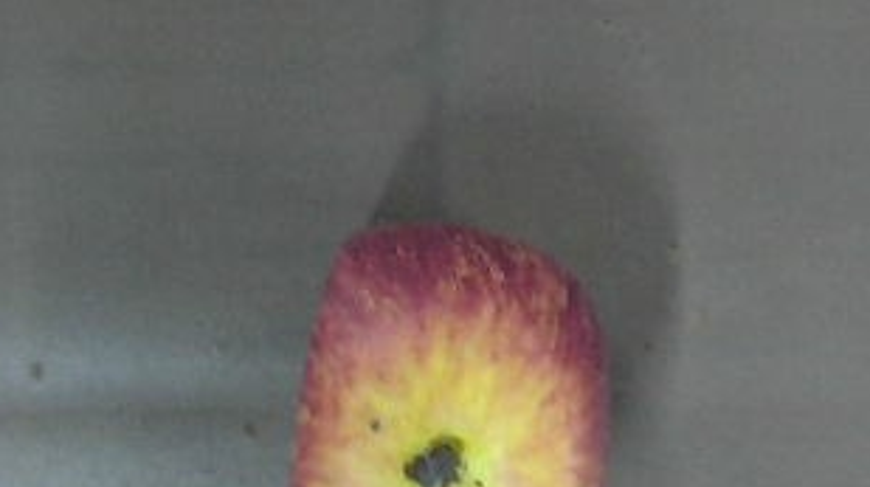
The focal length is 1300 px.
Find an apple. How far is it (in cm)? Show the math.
Location: (451, 403)
Opposite edges: (299, 406), (604, 444)
Size in pixels = sqrt((604 - 299)^2 + (444 - 406)^2) = 307 px
Actual size ≈ 5.2 cm
Depth = focal length * actual size / size in pixels = 1300 * 5.2 / 307 = 22.0 cm
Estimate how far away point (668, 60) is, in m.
0.276
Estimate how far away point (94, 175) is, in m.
0.278
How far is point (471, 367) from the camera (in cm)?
21.6
